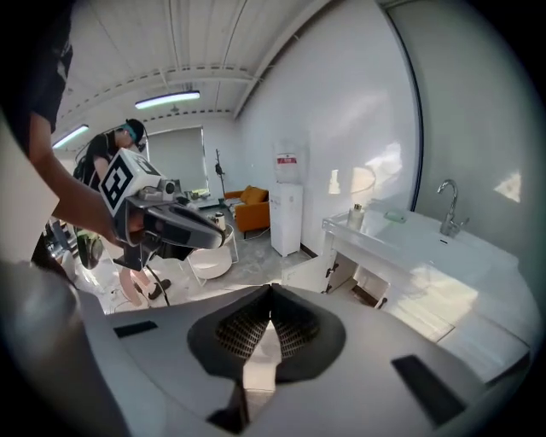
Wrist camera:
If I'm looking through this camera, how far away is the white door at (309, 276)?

About 53.8 cm.

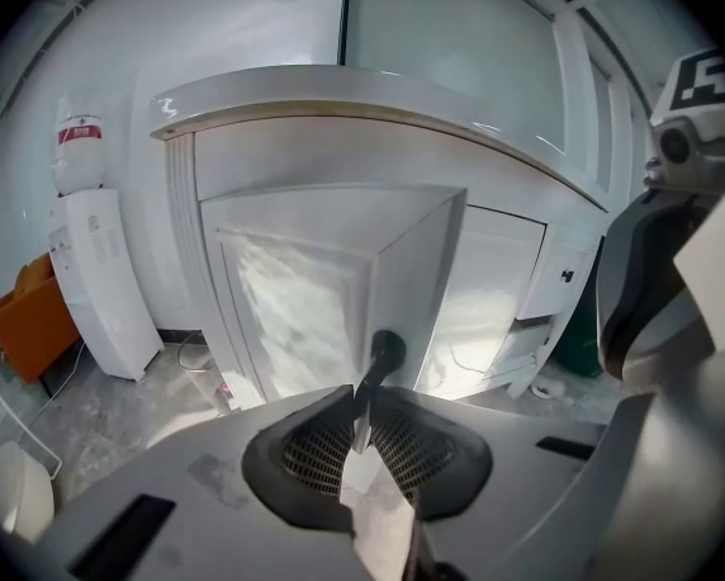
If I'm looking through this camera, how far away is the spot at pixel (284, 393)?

About 35.2 cm.

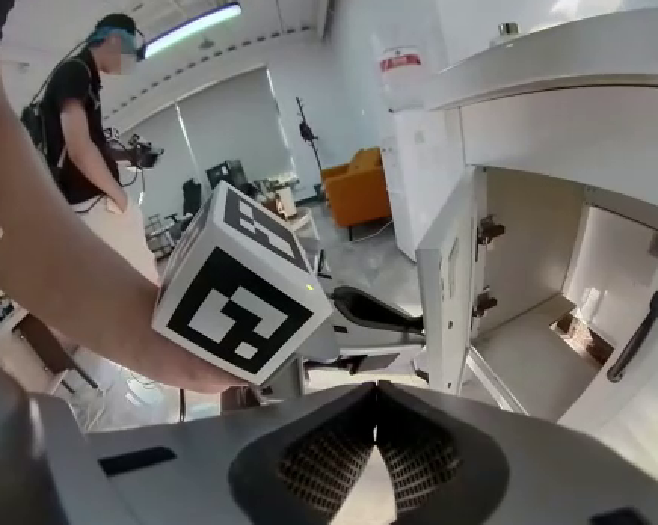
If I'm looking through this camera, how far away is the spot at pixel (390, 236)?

About 174.5 cm.

